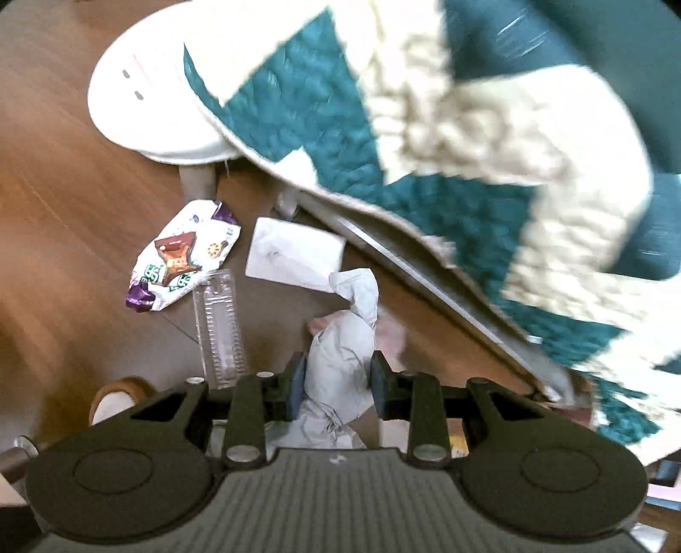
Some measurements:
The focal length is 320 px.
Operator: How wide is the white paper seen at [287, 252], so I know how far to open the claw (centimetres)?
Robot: I'd estimate 8.2 centimetres.
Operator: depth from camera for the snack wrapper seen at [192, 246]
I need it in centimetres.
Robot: 37.7 centimetres or so.
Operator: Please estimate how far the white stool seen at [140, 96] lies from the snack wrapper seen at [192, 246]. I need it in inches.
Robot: Close to 7.9 inches.
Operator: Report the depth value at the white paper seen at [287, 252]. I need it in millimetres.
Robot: That's 425 millimetres.
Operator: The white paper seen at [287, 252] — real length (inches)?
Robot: I'd guess 4.9 inches.
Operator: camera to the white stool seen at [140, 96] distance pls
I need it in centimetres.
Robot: Around 24.3 centimetres.
